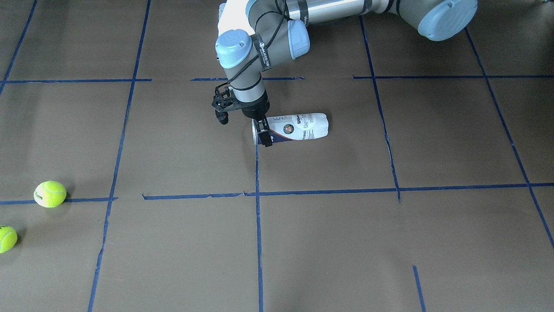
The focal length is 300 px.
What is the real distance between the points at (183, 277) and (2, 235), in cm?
43.6
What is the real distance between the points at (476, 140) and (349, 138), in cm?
39.9
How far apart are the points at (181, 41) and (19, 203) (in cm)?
67.8
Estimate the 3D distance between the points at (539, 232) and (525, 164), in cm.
20.6
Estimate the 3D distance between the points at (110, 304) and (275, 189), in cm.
48.8
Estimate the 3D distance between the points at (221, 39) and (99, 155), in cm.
52.4
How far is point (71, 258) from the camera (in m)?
0.747
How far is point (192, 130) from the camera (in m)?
0.911
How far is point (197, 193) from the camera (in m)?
0.828
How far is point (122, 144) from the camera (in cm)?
87.7
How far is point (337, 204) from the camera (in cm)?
83.3
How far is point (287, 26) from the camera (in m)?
0.623
